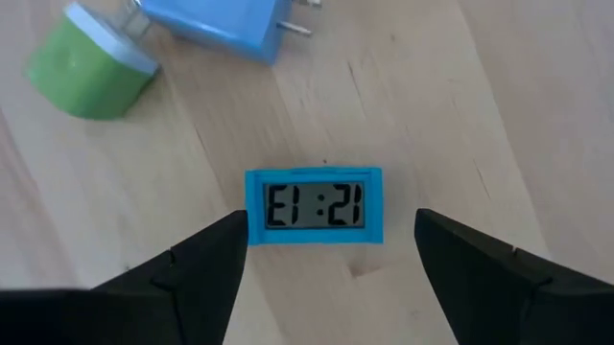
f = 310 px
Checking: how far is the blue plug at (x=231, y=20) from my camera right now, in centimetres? Approximately 12.7 centimetres.
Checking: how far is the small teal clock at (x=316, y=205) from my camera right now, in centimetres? Approximately 14.5 centimetres.
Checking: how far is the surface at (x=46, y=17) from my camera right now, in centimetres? Approximately 15.9 centimetres.
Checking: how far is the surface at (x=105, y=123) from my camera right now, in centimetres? Approximately 16.1 centimetres.
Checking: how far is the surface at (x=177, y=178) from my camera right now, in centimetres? Approximately 16.1 centimetres.
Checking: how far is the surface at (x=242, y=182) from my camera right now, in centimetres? Approximately 15.9 centimetres.
